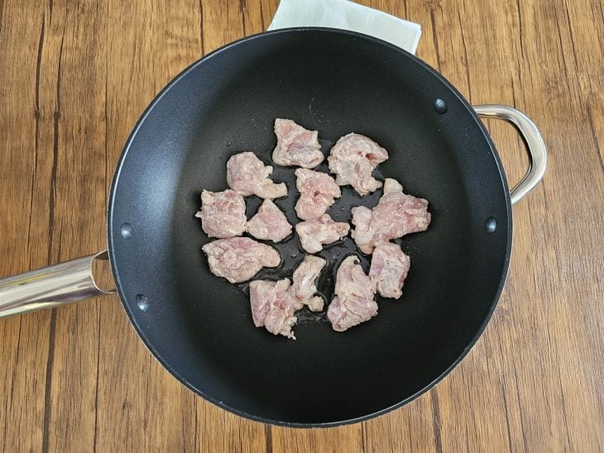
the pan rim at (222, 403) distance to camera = 633 millimeters.
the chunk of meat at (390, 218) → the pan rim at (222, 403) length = 204 millimeters.
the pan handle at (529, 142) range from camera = 669 millimeters.
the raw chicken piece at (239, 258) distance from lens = 715 millimeters.
